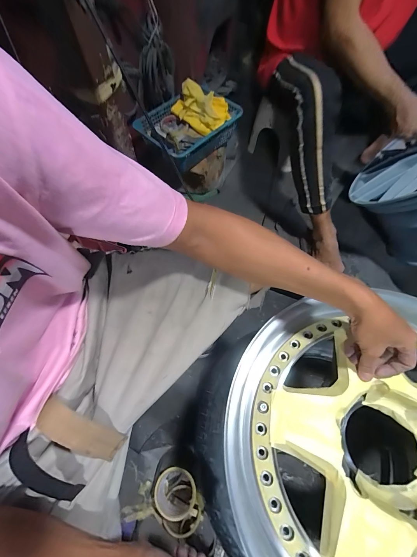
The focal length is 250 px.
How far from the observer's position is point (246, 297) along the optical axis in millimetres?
380

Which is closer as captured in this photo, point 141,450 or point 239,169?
point 141,450

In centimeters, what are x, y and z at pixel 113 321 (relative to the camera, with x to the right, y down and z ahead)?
(-14.8, 6.7, 39.2)

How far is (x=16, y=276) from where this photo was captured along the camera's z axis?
9.74 inches

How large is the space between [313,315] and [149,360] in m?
0.30

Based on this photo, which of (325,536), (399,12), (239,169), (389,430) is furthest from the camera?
(239,169)

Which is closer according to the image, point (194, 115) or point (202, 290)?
point (202, 290)

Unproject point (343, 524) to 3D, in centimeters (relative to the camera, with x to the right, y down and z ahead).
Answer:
(16.6, 30.2, 30.9)

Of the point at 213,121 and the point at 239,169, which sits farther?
the point at 239,169

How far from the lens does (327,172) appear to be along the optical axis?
1.13m

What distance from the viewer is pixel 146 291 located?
393 mm

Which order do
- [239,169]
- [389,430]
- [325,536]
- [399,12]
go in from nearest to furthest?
[325,536], [389,430], [399,12], [239,169]

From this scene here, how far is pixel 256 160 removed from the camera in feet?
3.81

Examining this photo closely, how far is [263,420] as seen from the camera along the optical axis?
370 mm

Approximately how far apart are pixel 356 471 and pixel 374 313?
0.24 metres

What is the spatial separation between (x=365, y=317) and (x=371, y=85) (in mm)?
733

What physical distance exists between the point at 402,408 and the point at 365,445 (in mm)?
321

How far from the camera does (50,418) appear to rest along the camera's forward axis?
1.019ft

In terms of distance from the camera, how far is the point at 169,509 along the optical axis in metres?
0.57

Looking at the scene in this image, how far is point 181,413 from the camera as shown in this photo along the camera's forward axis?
2.129ft

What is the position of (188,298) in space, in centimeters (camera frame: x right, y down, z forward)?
(-3.0, 3.1, 38.1)

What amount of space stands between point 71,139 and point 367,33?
0.90 metres
